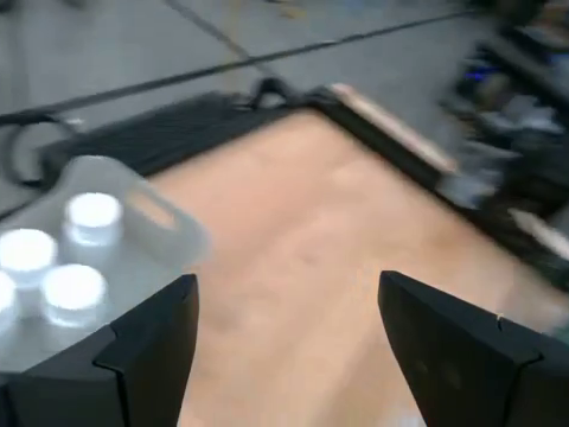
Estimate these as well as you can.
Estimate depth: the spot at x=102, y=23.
232.1 cm
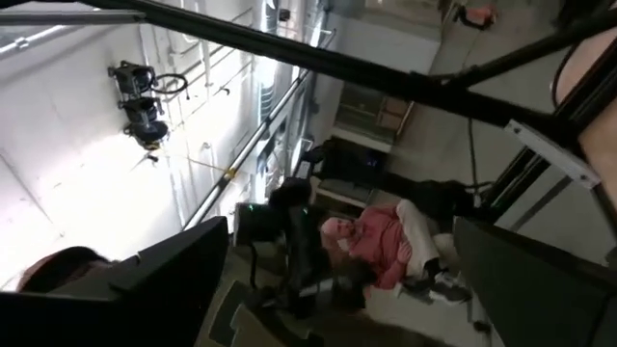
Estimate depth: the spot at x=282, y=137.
528.2 cm
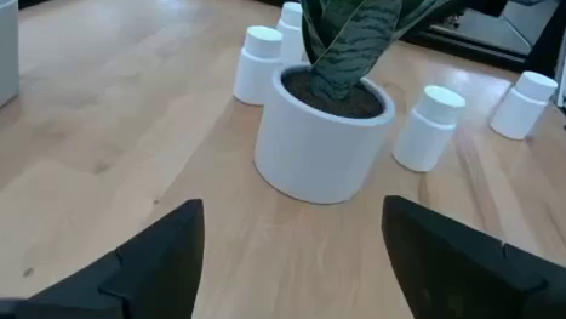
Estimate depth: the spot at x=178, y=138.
32.2 cm
